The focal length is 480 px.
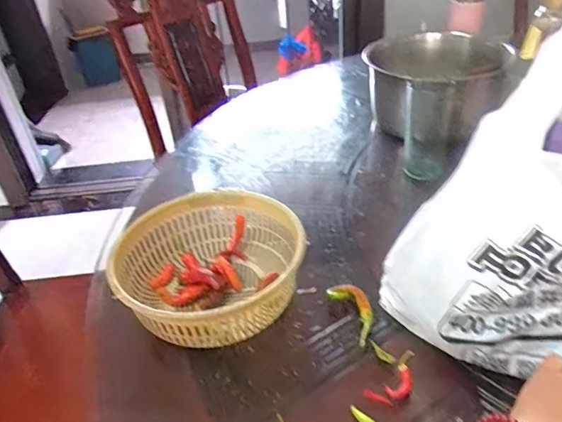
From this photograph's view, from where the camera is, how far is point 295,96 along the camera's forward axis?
107.2 cm

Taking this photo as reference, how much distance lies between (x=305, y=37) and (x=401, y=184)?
6.166 feet

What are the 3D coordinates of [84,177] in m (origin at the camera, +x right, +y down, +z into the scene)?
(-0.965, -0.165, 2.369)

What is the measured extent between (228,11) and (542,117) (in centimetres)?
153.1

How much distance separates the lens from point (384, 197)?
668mm

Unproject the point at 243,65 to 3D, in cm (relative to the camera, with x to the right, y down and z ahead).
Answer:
(-14.9, -58.4, 193.2)

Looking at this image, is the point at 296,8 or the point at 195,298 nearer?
the point at 195,298

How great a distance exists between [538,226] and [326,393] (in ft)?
0.746

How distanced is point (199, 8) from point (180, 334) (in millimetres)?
1409

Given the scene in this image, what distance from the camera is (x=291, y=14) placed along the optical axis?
233.3cm

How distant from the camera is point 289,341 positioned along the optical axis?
0.472 metres

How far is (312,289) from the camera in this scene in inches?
20.91

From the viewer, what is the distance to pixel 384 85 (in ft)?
2.762

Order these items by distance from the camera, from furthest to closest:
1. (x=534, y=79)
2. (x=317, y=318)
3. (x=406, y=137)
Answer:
1. (x=406, y=137)
2. (x=317, y=318)
3. (x=534, y=79)

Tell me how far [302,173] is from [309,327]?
0.967ft

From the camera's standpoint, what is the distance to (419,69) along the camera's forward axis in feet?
2.766

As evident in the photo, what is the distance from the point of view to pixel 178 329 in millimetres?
441

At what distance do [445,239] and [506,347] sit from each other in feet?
0.333

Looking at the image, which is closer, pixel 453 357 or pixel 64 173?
pixel 453 357

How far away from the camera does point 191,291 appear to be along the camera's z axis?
0.519 metres

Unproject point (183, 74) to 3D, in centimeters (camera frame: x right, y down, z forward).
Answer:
(-31.9, -44.7, 158.0)

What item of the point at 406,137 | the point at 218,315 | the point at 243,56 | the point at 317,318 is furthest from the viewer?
the point at 243,56

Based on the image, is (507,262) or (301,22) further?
(301,22)
